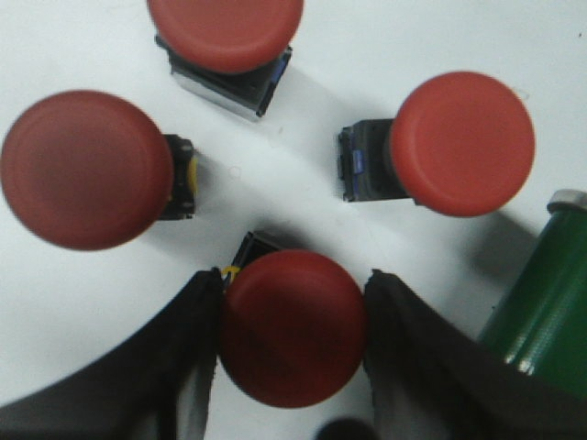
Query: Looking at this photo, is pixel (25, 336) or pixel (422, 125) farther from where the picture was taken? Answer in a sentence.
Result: In this photo, of pixel (25, 336) and pixel (422, 125), the more distant one is pixel (25, 336).
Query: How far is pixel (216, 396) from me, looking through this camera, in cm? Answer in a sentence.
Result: From where the picture was taken, pixel (216, 396) is about 18.2 centimetres away.
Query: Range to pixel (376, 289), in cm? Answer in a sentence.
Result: The distance between the lens and pixel (376, 289) is 11.6 centimetres.
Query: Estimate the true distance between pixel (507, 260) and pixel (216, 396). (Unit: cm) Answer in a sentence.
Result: Going straight from pixel (507, 260) to pixel (216, 396) covers 13.5 centimetres.
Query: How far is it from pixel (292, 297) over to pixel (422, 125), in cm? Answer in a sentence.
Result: Between pixel (292, 297) and pixel (422, 125), the distance is 5.4 centimetres.
